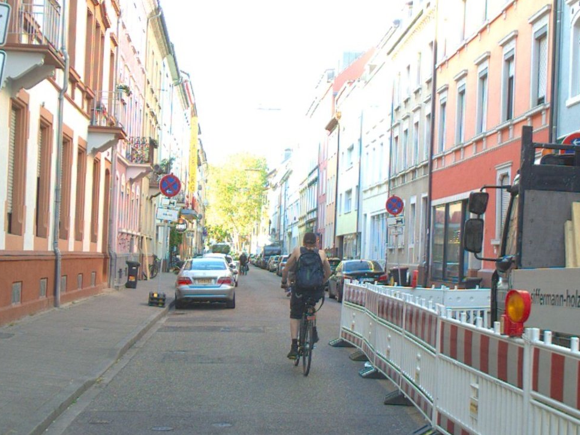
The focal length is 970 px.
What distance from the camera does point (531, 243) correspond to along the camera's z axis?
31.4 ft

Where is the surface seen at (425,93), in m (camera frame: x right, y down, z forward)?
(5.64, -4.94, 40.88)

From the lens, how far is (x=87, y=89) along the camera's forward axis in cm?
2478

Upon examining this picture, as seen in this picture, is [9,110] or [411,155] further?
[411,155]

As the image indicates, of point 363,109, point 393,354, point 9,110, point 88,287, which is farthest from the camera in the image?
point 363,109

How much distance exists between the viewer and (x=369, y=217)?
55333 mm

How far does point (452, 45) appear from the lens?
1426 inches

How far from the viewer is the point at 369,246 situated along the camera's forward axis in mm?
54912

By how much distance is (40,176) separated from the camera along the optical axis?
19.4 m

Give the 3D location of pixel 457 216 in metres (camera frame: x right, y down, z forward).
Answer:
(5.30, -0.01, 31.01)

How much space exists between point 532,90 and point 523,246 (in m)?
17.8

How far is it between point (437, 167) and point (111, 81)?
13.4m

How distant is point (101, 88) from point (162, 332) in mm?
11662

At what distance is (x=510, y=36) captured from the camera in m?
28.5

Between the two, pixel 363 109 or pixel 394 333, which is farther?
pixel 363 109

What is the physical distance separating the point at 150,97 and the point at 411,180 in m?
12.9

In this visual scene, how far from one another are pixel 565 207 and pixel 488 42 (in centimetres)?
2257

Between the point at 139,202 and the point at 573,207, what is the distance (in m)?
33.7

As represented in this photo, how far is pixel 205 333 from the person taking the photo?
18.2m

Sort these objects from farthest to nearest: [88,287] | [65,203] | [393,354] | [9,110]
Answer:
[88,287] > [65,203] > [9,110] > [393,354]

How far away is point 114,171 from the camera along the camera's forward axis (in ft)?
104

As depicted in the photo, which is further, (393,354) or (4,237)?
(4,237)

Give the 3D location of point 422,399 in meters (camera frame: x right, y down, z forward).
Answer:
(1.24, 1.63, 9.07)
